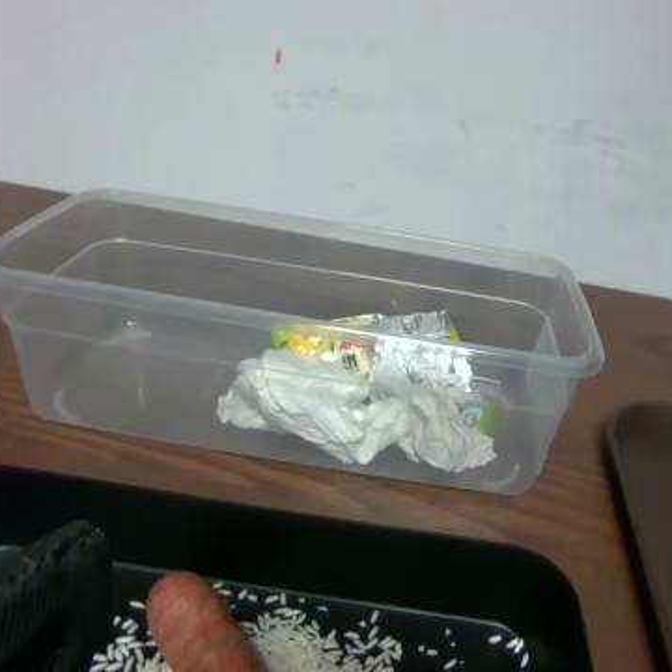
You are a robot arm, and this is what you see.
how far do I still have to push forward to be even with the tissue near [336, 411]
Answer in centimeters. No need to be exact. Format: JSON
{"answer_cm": 19}

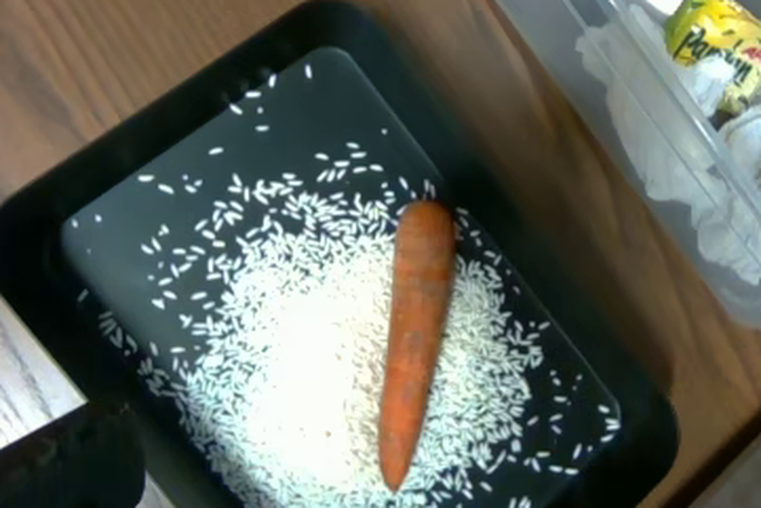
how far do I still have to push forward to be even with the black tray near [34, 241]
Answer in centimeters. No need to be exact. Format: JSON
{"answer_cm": 18}

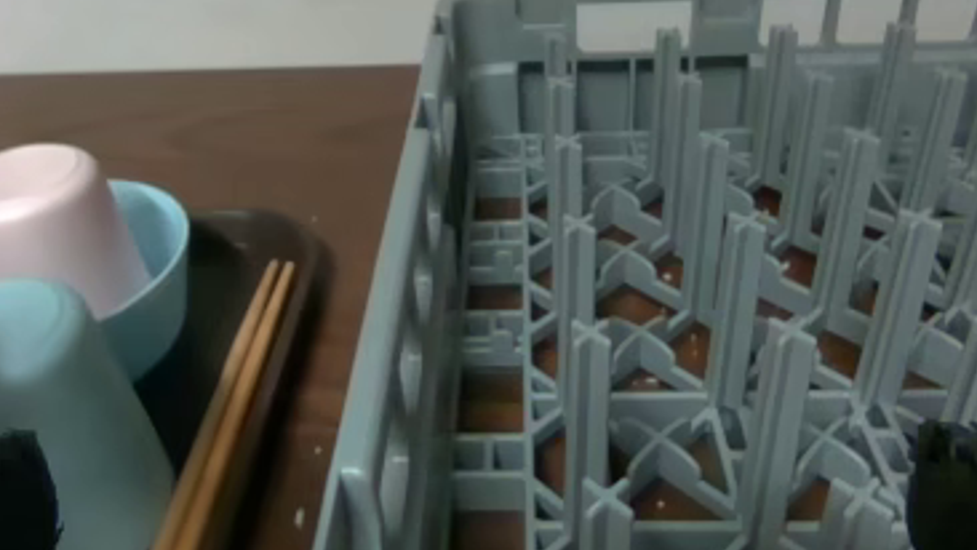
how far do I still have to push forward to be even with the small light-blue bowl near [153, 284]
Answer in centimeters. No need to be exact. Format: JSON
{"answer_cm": 22}

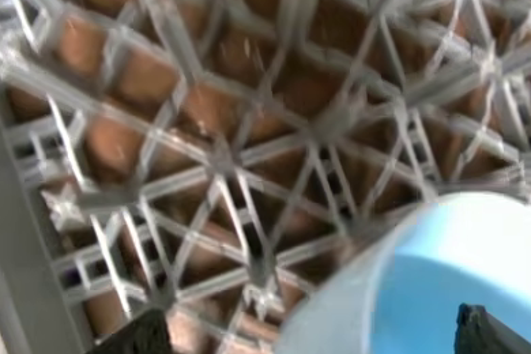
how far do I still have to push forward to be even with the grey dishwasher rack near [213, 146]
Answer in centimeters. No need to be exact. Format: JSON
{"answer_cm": 15}

